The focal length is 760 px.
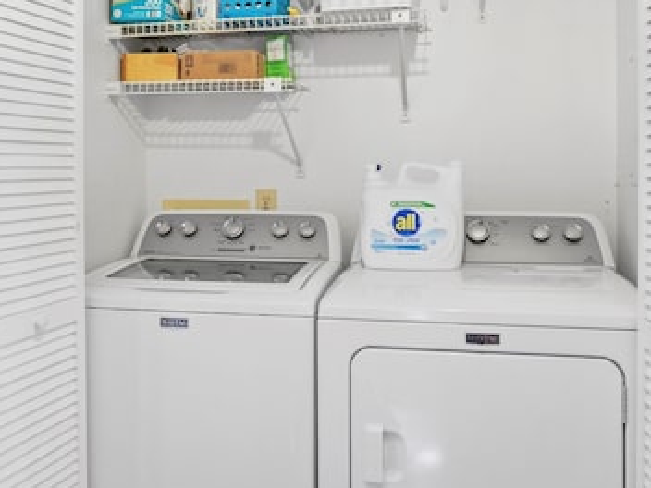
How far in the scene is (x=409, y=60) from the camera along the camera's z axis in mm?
2721

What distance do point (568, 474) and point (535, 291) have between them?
17.8 inches

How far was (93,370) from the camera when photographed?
2111mm

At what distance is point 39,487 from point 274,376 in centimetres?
64

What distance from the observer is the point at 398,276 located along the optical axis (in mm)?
2347

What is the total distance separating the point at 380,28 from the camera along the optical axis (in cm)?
259

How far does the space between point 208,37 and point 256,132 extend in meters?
0.40

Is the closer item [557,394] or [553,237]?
[557,394]

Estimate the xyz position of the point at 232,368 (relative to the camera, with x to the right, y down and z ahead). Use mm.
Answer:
(-249, 326, 2019)

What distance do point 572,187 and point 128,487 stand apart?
1.74m

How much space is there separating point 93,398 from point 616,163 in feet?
6.07

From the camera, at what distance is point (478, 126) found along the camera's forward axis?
2712 mm

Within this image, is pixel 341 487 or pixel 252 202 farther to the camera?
pixel 252 202

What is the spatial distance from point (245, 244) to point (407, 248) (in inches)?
22.7

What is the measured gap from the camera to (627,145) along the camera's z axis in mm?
2479

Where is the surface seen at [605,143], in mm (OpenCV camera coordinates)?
(949, -349, 2653)

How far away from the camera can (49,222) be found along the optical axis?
6.19ft

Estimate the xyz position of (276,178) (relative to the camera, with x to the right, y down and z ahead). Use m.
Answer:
(-0.19, -0.25, 2.83)

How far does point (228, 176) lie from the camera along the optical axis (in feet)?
9.36

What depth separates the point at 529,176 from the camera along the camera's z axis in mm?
2713

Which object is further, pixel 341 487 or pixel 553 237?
pixel 553 237
